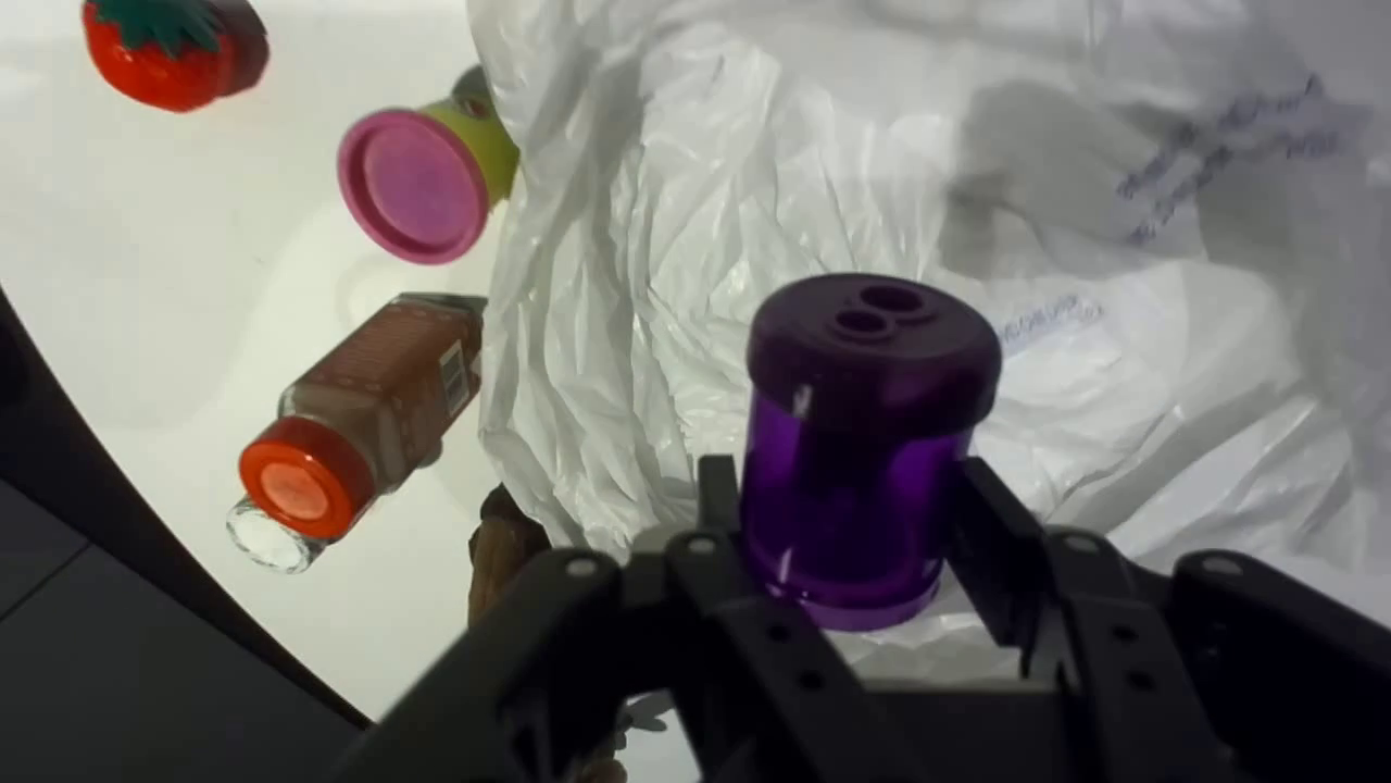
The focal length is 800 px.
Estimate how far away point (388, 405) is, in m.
0.293
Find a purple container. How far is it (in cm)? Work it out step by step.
Position in the image: (847, 491)
Edge pixels: (749, 425), (951, 475)
Span in pixels = sqrt((951 - 749)^2 + (475 - 425)^2) = 208 px
True span ≈ 3.7 cm
Distance from the camera = focal length * true span / span in pixels = 800 * 3.7 / 208 = 14.2 cm
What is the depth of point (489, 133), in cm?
27.1
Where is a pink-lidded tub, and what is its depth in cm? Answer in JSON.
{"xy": [418, 184], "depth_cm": 26.2}
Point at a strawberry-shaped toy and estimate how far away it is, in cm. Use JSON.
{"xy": [162, 64], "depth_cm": 27.5}
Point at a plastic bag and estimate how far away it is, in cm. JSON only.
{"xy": [717, 162], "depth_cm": 27.1}
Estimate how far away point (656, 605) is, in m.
0.118
